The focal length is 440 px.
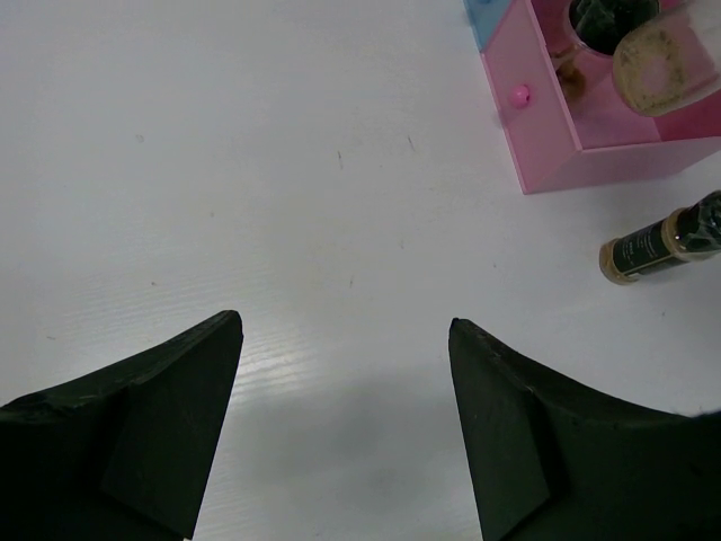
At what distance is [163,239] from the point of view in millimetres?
317

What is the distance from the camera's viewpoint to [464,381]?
12.6 cm

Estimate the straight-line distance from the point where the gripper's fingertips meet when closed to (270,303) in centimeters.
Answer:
18.0

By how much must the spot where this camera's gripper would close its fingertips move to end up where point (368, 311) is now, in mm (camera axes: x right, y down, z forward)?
(12, 11, 182)

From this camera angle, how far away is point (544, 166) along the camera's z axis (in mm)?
354

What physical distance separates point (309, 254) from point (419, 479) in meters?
0.179

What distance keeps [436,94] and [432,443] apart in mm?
294

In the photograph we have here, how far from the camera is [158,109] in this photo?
343 millimetres

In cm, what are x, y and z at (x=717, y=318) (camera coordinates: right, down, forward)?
(31.7, 3.9, 38.9)

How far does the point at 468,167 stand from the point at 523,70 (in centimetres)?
8.8

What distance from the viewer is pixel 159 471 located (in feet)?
0.297

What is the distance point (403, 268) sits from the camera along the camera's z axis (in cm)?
34.6

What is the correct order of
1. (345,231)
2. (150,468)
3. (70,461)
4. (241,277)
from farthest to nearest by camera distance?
1. (345,231)
2. (241,277)
3. (150,468)
4. (70,461)

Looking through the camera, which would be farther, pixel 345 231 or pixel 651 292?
pixel 651 292

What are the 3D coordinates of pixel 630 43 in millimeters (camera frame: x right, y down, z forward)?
(186, -159, 302)

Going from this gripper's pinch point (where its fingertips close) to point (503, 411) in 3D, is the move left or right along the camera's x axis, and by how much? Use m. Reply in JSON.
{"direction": "right", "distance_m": 0.036}

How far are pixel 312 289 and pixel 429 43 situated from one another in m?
0.261

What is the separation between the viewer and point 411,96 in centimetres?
39.0

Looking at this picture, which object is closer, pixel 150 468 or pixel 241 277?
pixel 150 468

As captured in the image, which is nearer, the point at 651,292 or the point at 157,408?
the point at 157,408

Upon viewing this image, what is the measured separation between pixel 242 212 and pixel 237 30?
0.549 feet

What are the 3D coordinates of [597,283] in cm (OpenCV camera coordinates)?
(20.3, 0.8, 37.6)

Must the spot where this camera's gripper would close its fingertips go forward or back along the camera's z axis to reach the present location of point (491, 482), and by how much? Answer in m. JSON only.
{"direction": "back", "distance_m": 0.049}

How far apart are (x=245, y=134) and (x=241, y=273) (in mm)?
114

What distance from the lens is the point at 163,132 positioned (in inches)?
13.34

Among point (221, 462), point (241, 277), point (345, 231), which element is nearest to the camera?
point (221, 462)

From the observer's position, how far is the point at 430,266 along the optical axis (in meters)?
0.351
